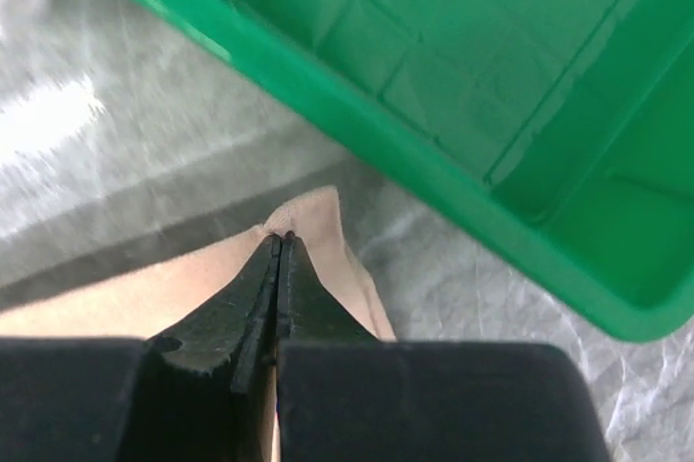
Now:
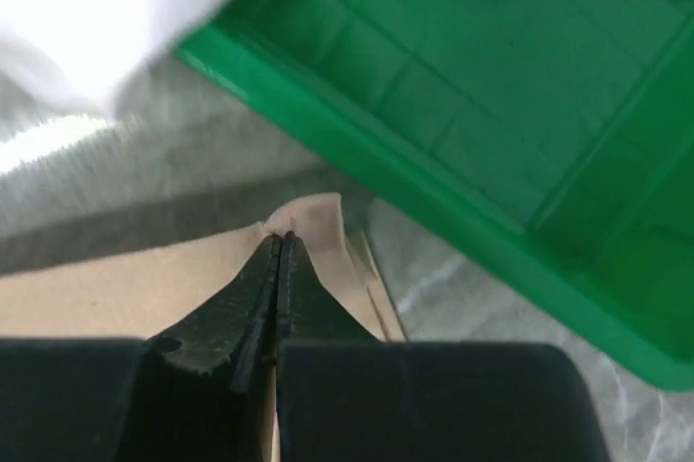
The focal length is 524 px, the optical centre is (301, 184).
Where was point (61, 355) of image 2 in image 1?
on the gripper
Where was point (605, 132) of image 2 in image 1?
[564, 76]
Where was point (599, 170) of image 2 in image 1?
[558, 118]
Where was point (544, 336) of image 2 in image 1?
[504, 297]
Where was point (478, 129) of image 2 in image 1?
[430, 72]
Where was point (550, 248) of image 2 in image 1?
[507, 202]
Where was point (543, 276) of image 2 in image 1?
[493, 213]
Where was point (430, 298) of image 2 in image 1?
[382, 256]
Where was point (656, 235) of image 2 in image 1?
[616, 184]
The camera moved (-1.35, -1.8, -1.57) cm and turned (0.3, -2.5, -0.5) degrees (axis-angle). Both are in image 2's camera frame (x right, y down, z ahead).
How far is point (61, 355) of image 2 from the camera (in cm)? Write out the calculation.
Same point in image 1: it moves with the camera, so can't triangulate
Estimated depth ≈ 3.3 cm
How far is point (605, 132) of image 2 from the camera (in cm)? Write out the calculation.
Same point in image 1: (564, 76)
Lens distortion: small
With the camera's turn undone = (564, 76) rotated by (-0.3, 2.5, 0.5) degrees = (594, 79)
Shift in y = 79 - 132 = -53 px
Pixels from centre = 79 - 184 = -105 px
Depth = (focal length · move down - pixels from centre · move ahead) / shift = (524 · (-1.8) - (-105) · (-1.57)) / (-53) = (-943.2 - 164.85) / (-53) = -1108.05 / (-53) = 20.9 cm
